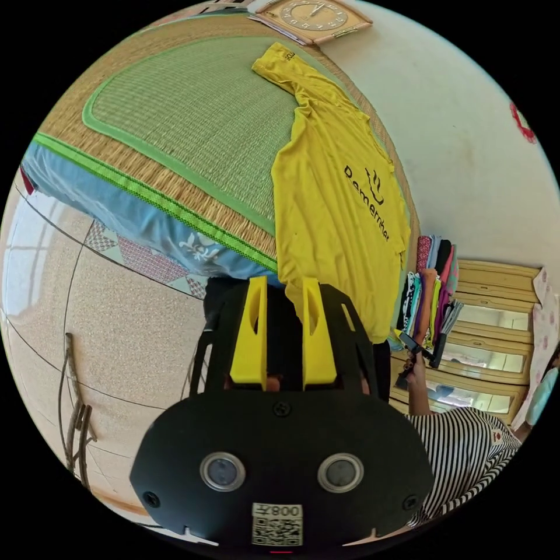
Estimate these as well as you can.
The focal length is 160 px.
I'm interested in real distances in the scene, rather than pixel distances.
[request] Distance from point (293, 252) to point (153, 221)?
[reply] 208 millimeters.
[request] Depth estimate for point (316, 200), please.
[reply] 276 millimeters.
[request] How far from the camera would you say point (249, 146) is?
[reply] 199 millimeters.
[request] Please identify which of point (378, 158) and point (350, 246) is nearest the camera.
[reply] Point (350, 246).
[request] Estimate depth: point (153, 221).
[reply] 167 millimeters.
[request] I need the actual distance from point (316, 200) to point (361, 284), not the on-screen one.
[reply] 242 millimeters.
